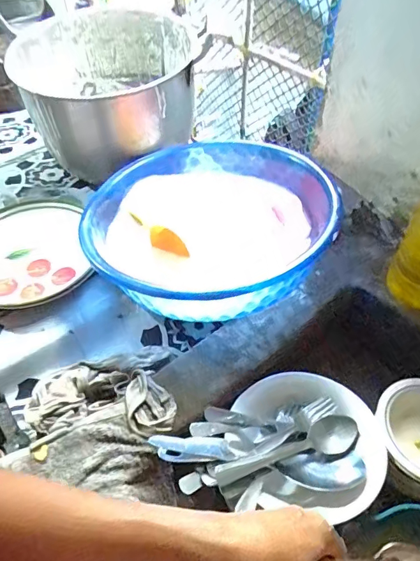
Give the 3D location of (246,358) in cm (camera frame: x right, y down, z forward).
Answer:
(4.6, 9.7, 52.7)

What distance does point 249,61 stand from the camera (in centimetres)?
72.0

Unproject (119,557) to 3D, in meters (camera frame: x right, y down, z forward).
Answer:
(-0.064, 0.193, 0.293)

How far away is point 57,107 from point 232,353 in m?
0.45

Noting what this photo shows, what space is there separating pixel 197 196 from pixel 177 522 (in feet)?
1.70

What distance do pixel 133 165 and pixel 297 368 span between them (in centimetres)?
42.2

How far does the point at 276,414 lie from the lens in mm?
506

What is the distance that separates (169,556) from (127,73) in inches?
34.29

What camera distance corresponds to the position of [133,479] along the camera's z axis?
1.426 feet

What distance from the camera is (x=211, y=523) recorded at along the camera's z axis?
30.3cm

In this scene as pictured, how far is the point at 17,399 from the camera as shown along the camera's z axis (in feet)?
1.77

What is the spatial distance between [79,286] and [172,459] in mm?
284

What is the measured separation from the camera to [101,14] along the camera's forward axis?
793 mm

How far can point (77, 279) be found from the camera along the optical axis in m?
0.60

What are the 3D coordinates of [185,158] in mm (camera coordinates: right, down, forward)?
(-42, -210, 726)

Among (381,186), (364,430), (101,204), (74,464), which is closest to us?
(74,464)

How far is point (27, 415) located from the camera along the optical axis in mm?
520

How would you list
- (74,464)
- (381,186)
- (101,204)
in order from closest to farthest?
(74,464) → (381,186) → (101,204)

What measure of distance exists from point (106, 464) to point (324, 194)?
1.533ft

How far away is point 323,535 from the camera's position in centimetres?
31.9

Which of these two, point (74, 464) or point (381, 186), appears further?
point (381, 186)

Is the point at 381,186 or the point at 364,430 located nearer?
the point at 364,430

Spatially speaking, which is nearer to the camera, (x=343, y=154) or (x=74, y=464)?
(x=74, y=464)
